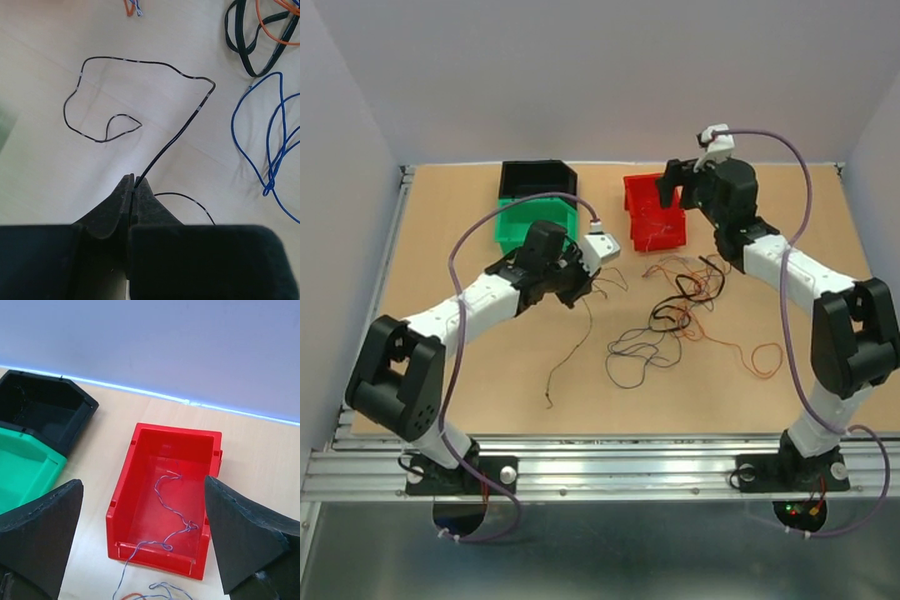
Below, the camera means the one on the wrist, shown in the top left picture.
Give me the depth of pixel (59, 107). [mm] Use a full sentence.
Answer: Looking through the camera, pixel (59, 107) is about 238 mm away.
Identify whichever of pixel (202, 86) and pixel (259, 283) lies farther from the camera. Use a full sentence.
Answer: In terms of distance to the camera, between pixel (202, 86) and pixel (259, 283) the larger belongs to pixel (202, 86).
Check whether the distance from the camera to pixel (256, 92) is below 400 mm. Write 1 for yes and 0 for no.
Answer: 1
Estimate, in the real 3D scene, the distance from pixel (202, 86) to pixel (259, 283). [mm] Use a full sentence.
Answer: Pixel (202, 86) and pixel (259, 283) sit about 220 mm from each other.
